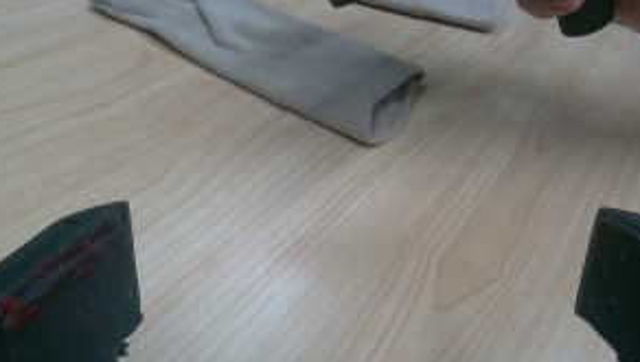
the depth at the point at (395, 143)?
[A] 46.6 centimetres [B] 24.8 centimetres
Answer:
[B]
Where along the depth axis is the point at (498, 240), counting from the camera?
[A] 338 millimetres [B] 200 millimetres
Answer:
[B]
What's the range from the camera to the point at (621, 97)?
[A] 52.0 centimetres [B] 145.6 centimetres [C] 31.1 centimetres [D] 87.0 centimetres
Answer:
[C]
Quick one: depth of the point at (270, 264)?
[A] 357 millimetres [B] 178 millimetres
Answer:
[B]
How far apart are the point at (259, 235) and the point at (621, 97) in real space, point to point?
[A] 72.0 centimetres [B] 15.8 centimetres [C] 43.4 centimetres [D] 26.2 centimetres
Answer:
[D]
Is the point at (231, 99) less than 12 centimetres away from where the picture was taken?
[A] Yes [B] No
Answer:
[B]
